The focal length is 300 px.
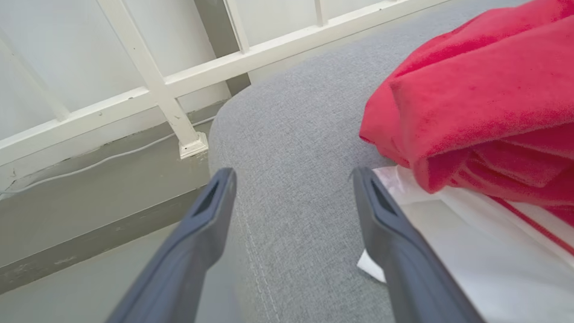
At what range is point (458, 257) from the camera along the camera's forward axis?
0.150m

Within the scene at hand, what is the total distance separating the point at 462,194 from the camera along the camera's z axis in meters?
0.156

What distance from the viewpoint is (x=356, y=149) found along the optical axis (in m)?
0.224

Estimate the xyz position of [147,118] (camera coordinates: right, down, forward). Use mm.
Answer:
(-409, -125, 856)

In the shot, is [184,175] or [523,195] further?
[184,175]

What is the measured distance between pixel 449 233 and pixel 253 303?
0.433 ft

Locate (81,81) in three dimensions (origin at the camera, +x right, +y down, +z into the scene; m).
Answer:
(-0.543, -0.212, 0.757)

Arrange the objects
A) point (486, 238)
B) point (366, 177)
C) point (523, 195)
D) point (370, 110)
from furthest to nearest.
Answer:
point (370, 110) → point (486, 238) → point (523, 195) → point (366, 177)

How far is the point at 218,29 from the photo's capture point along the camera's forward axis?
749mm

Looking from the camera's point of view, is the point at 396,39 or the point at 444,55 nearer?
the point at 444,55

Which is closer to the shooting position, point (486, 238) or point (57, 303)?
point (486, 238)

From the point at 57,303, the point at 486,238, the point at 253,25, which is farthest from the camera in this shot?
the point at 253,25

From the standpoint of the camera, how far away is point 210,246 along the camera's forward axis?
0.083 m

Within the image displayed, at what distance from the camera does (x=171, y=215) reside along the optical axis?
2.113ft

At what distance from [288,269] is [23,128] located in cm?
93.7

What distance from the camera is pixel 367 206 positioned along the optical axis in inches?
3.55

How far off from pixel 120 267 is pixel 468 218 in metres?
0.662

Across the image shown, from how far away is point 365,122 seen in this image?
18.3 cm

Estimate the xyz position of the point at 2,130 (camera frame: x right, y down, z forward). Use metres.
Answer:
(-0.767, -0.084, 0.759)

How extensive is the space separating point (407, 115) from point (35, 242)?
2.599ft

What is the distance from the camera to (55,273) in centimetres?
63.3

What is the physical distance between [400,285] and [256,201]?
0.584 ft

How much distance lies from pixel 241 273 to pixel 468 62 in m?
0.198
